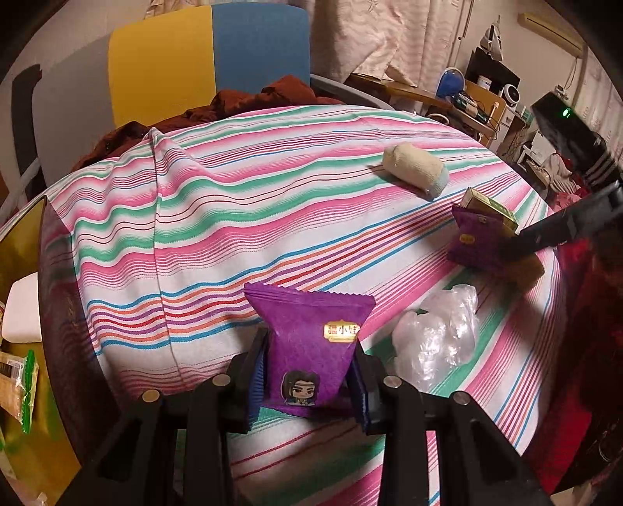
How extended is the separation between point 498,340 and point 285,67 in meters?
0.982

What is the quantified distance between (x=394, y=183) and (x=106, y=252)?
0.940 feet

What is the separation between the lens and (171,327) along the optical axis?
0.382 feet

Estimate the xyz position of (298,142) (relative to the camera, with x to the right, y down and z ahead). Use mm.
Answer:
(-10, -165, 272)

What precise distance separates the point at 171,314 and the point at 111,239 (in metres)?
0.097

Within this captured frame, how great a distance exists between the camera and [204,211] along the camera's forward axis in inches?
6.57

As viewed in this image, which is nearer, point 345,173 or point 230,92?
point 345,173

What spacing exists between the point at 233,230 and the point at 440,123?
654mm

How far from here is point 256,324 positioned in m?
0.127

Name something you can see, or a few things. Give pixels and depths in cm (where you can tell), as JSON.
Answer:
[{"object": "rolled towel", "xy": [415, 171], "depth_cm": 22.2}, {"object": "striped tabletop", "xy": [234, 218], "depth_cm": 16.8}, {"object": "crumpled plastic wrap", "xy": [436, 339], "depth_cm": 10.6}, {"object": "green box", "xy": [491, 206], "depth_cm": 19.8}, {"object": "yellow-green container", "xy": [23, 249]}]

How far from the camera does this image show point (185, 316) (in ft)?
0.402

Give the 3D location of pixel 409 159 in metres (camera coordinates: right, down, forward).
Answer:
(0.111, -0.121, 0.219)

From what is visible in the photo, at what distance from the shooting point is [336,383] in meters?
0.085

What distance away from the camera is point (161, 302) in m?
0.124

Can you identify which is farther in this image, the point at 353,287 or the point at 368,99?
the point at 368,99

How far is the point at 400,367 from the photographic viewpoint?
0.111 m

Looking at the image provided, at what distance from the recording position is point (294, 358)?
3.34 inches

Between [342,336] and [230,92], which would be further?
[230,92]
